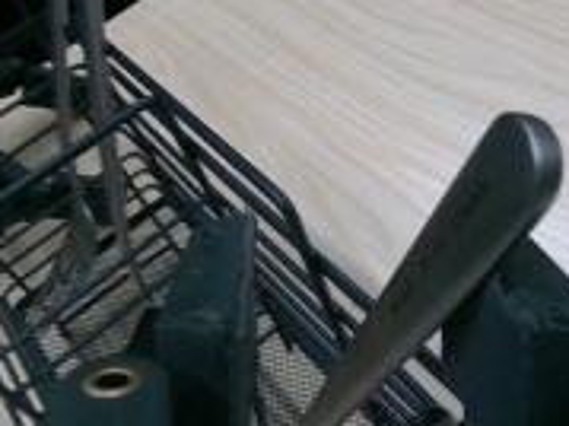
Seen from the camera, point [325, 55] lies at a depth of 0.391 metres.
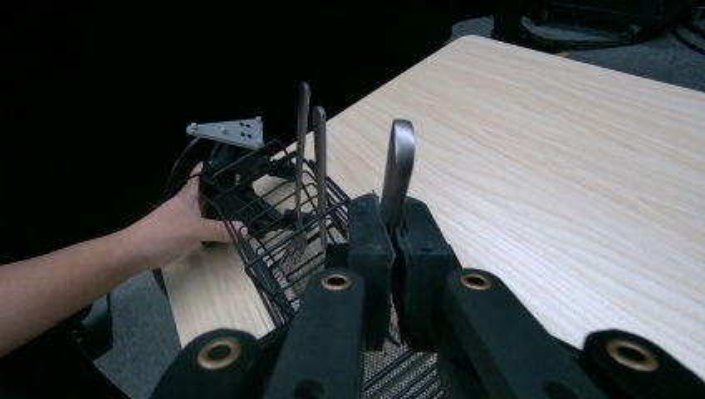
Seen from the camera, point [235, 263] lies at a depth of 0.420 metres.
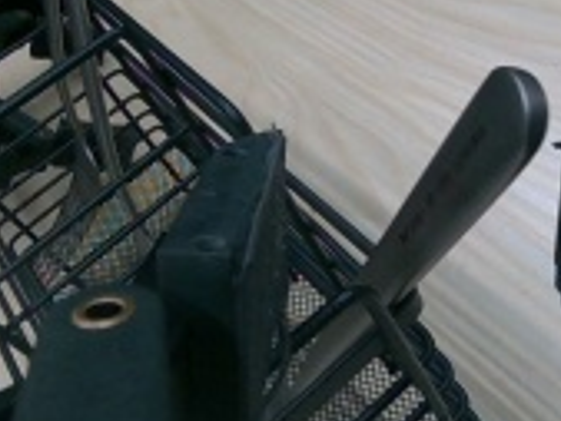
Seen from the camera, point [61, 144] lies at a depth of 0.343 metres.
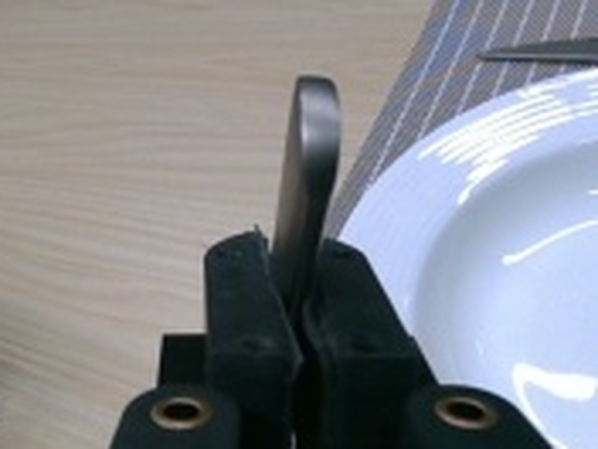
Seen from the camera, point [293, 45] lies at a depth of 0.432 metres.
